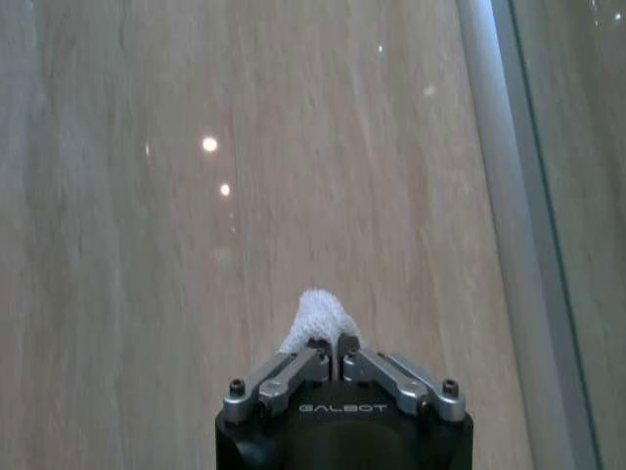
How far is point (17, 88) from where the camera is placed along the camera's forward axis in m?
0.26

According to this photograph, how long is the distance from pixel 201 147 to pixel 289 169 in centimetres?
7.9

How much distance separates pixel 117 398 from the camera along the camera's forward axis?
0.787 ft

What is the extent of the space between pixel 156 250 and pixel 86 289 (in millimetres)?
56

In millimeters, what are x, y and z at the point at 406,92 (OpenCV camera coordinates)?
(94, -116, 324)

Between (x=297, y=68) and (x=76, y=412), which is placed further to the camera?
(x=297, y=68)

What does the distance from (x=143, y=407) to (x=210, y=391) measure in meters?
0.05

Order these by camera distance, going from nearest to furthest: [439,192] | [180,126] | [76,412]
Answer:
[76,412] < [180,126] < [439,192]

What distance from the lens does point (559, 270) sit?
27.9 centimetres

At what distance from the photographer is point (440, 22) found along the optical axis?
345mm

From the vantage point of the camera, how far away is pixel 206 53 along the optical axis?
291 millimetres

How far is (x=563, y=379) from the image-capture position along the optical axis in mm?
271

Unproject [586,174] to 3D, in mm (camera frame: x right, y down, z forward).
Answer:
(239, -44, 275)

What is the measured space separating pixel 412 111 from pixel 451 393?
24.6cm

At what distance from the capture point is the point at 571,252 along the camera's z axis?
276mm

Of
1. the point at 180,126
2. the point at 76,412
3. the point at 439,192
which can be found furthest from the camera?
the point at 439,192

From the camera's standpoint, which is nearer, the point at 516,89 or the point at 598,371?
the point at 598,371

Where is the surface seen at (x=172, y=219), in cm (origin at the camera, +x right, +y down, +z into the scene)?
(-12.1, -1.4, 26.5)

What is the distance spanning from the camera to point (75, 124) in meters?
0.26

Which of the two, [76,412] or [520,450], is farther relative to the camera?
[520,450]

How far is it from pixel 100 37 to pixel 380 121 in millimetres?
262

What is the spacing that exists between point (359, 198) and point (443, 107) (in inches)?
4.89

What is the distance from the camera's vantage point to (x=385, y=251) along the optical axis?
296mm
